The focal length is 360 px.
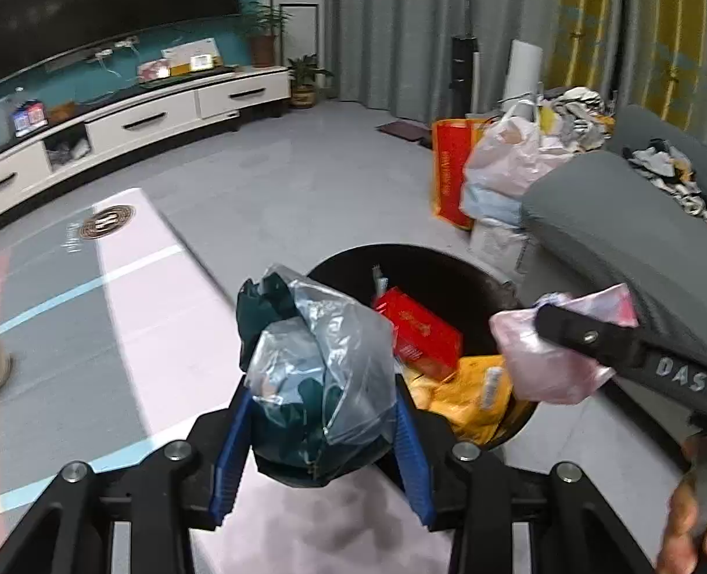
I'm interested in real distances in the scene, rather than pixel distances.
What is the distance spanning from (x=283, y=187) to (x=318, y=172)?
19.7 cm

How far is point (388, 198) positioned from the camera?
4.327 feet

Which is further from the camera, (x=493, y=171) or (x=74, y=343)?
(x=493, y=171)

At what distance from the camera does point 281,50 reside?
6.532 feet

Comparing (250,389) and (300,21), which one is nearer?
(250,389)

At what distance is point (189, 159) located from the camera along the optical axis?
156.5cm

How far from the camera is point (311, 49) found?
2.146m

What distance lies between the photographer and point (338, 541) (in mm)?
168

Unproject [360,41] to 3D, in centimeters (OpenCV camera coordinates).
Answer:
(8.8, -171.0, 206.5)

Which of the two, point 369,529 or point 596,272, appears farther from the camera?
point 596,272

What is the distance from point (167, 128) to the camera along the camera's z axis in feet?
5.072

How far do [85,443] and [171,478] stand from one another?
21.3 cm

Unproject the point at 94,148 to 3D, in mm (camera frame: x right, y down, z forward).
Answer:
(-1241, -696, 1310)

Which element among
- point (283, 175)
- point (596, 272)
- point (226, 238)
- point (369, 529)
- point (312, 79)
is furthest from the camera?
point (312, 79)

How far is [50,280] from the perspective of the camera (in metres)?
0.304

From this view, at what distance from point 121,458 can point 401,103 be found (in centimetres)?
239.3

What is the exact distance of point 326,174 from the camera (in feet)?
4.736

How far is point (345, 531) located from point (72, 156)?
1927 mm

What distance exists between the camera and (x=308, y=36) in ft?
6.790

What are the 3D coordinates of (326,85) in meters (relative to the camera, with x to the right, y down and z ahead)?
(-0.172, -1.520, 2.385)

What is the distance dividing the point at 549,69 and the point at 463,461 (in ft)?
6.269

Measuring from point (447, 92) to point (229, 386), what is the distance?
213.3cm

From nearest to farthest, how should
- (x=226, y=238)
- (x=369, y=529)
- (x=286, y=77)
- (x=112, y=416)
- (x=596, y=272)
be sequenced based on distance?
(x=369, y=529) < (x=112, y=416) < (x=596, y=272) < (x=226, y=238) < (x=286, y=77)
